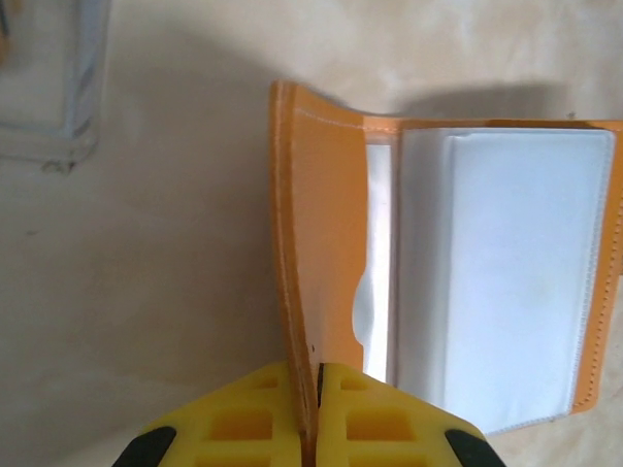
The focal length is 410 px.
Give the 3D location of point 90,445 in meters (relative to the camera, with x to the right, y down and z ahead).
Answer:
(-0.049, 0.047, 0.089)

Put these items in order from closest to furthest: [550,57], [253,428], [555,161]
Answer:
[253,428] → [555,161] → [550,57]

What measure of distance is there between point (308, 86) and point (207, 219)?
4.2 centimetres

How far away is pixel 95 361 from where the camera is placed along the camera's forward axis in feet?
0.285

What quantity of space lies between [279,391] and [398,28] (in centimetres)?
10.0

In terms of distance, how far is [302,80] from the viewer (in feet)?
0.333

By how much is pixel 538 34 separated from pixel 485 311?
102mm

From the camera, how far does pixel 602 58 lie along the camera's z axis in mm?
166

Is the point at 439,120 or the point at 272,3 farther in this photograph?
the point at 439,120

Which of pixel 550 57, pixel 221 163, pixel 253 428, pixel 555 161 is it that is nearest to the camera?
pixel 253 428

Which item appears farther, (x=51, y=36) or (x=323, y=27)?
(x=323, y=27)

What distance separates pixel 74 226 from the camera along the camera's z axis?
0.267 feet

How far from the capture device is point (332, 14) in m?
0.103

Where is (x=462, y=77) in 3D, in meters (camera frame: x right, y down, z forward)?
(0.048, -0.049, 0.129)

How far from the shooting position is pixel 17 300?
0.078 metres

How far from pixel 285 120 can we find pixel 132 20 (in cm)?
4.1

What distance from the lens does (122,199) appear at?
85 mm

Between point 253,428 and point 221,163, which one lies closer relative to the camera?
point 253,428

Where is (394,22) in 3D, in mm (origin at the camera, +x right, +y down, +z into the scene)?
(23, -59, 113)

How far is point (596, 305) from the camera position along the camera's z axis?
0.136 m

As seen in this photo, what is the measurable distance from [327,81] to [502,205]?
5.9 cm

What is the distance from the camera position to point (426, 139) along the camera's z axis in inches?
4.28
